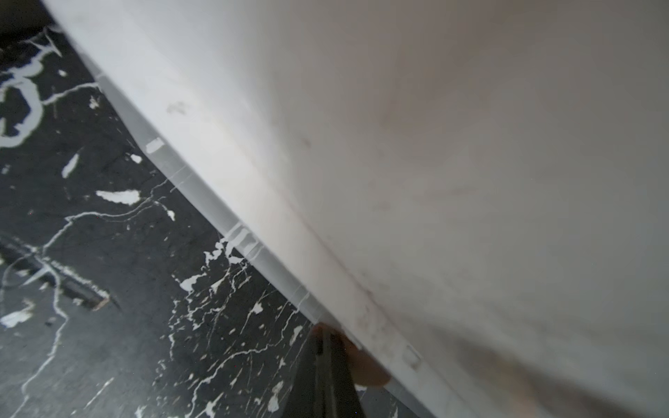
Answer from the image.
How far is it from the surface at (70, 109) over to the surface at (115, 146)? Roughly is fine.
=> 2 cm
What's the depth to the surface at (215, 228)? Roughly is fine.
=> 12 cm
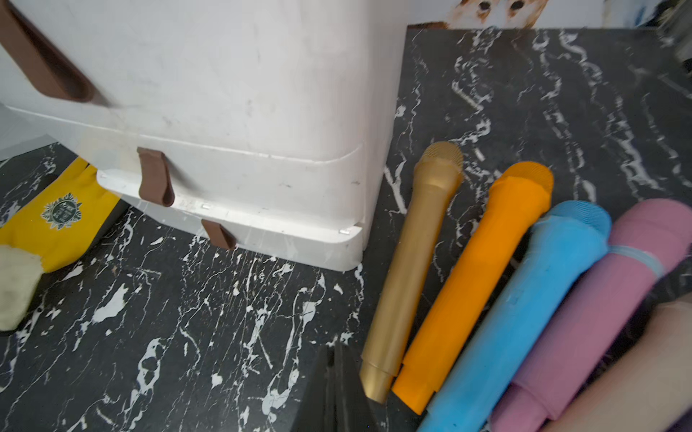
How far is it from the surface at (71, 379) over to the surface at (142, 297)? Roughly is fine.
=> 9 cm
What's the depth to the surface at (599, 124)? Roughly is fine.
=> 29 cm
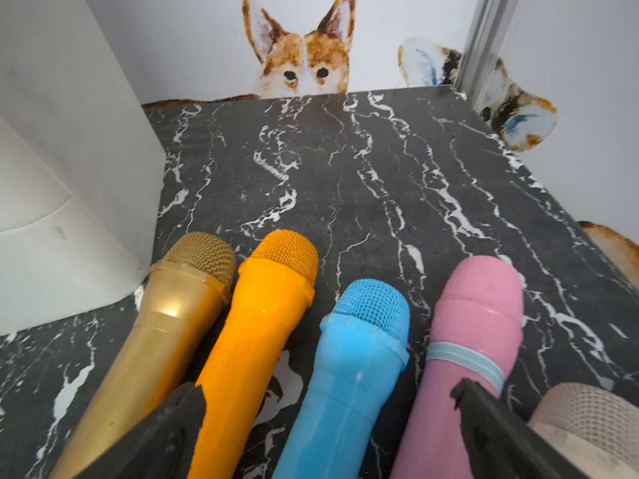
How far is it from the surface at (256, 307) over to the surface at (568, 26)? Roughly is fine.
=> 40 cm
What's the depth to the surface at (444, 448)? Roughly is fine.
=> 11 cm
